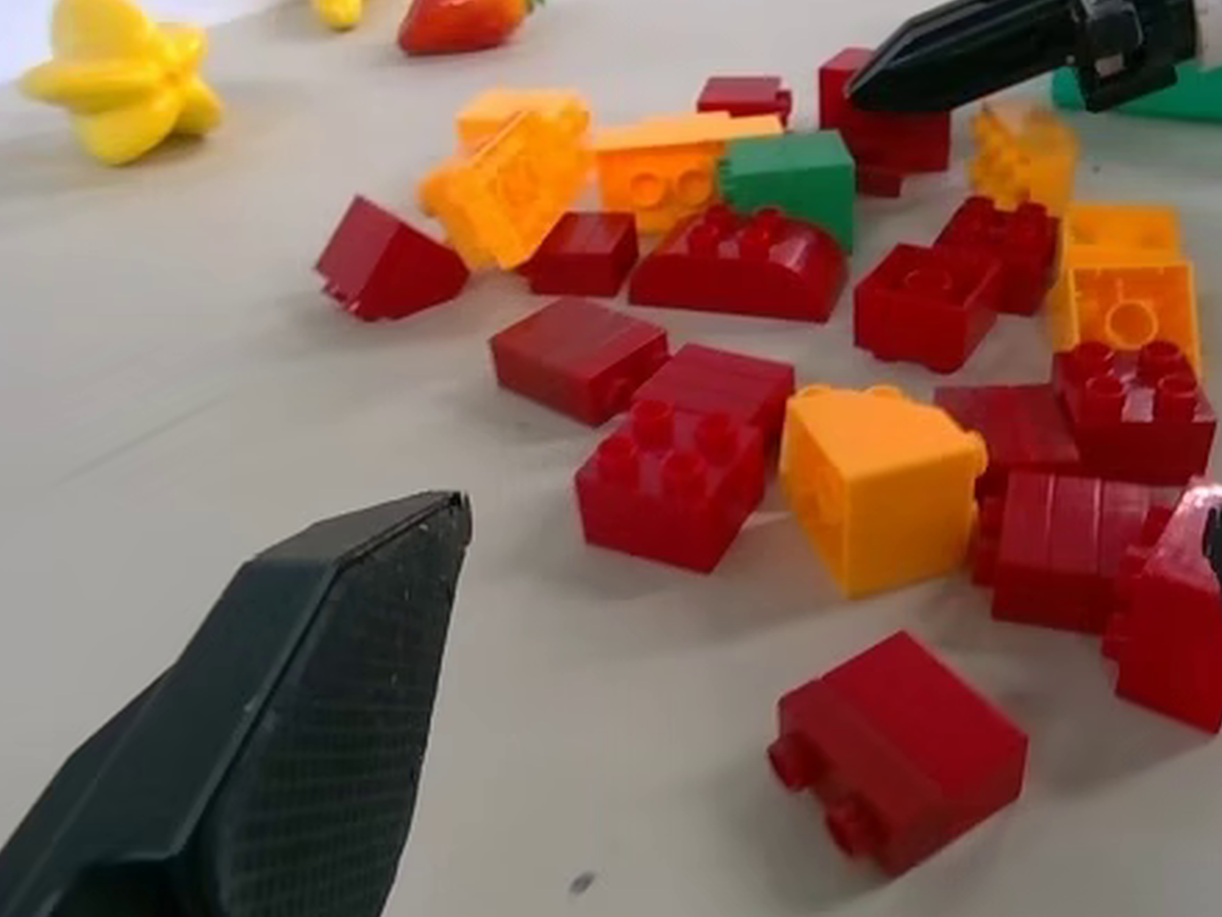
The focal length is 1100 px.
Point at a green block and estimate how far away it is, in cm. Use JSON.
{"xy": [790, 179], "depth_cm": 32.5}
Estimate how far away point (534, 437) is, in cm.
26.4
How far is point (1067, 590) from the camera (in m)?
0.20
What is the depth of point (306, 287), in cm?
34.1
